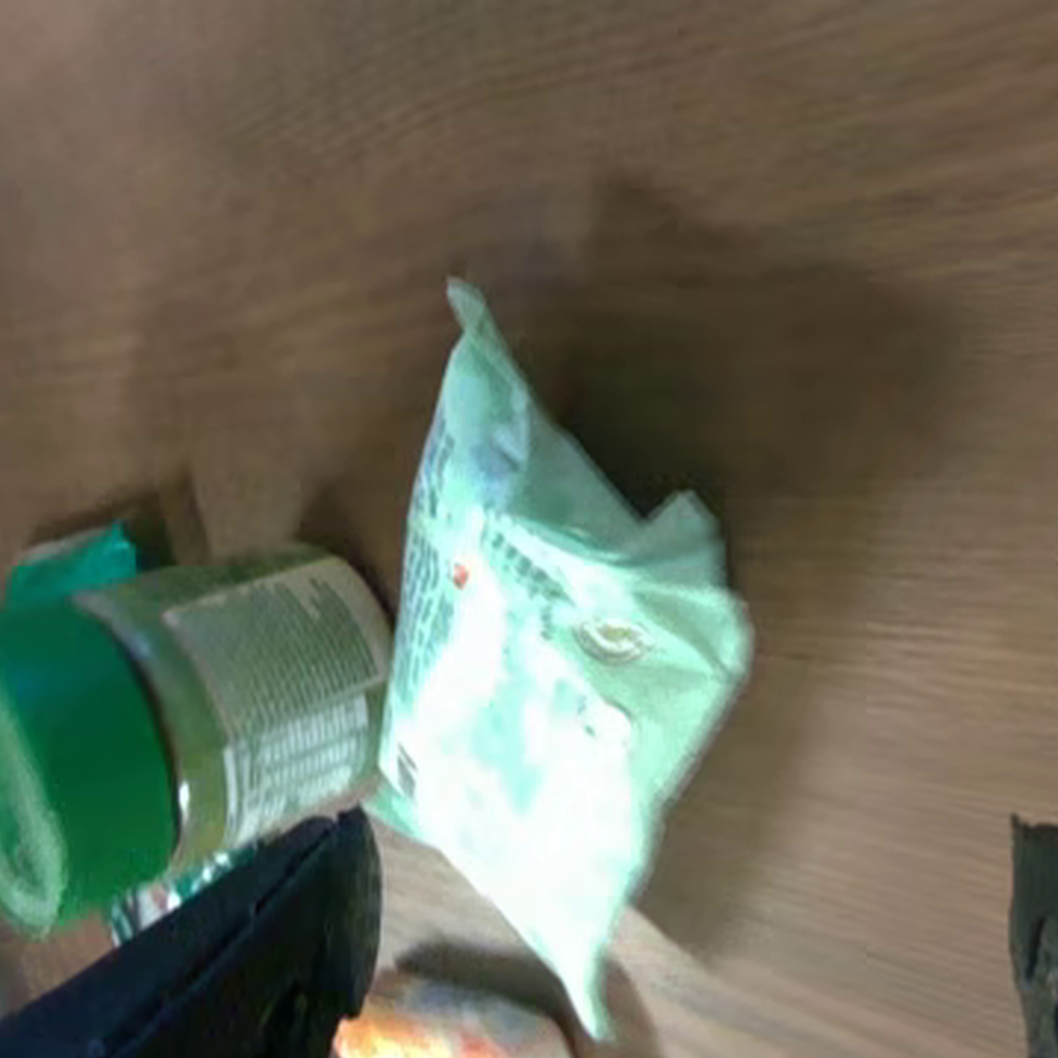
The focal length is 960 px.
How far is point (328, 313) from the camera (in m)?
0.230
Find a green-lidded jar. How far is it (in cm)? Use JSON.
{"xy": [151, 711], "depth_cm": 18.9}
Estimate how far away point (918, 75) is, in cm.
13.7
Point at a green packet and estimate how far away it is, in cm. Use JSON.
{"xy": [570, 620], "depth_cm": 15.0}
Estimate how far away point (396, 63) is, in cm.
20.0
